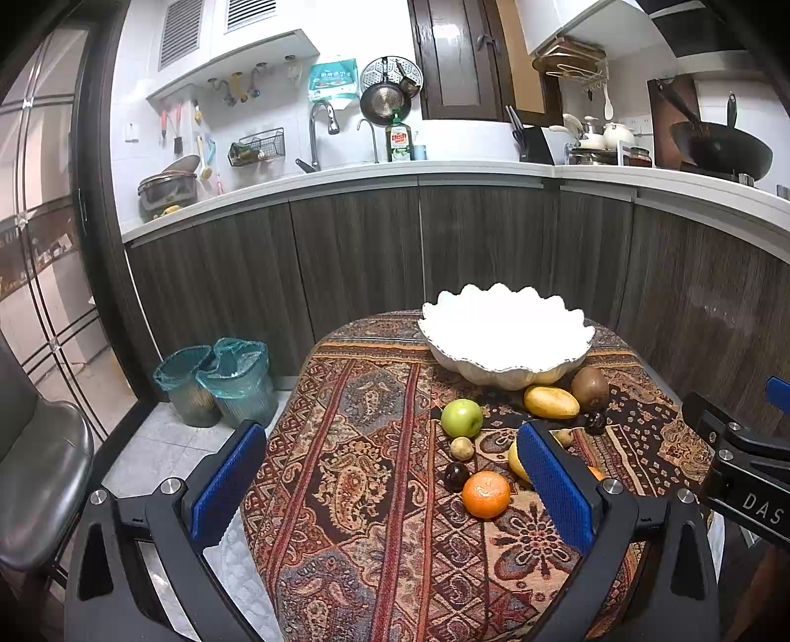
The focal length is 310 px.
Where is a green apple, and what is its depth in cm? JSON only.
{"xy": [462, 415], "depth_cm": 32.3}
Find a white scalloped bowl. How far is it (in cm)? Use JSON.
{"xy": [500, 337], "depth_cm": 52.3}
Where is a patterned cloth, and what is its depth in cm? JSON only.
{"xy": [360, 542], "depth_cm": 22.9}
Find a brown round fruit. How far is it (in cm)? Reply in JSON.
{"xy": [588, 386], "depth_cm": 32.5}
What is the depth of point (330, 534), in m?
0.237
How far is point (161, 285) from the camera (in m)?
0.998
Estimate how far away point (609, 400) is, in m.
0.350
